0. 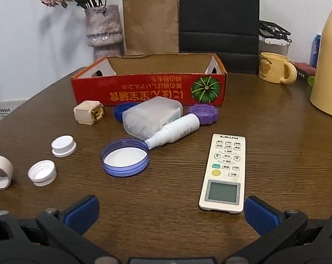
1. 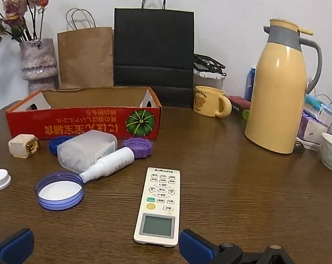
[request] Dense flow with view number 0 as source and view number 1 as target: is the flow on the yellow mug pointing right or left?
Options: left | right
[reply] left
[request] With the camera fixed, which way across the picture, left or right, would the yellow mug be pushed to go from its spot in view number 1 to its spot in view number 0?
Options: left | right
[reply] right
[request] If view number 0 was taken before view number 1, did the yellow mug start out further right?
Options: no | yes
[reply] yes
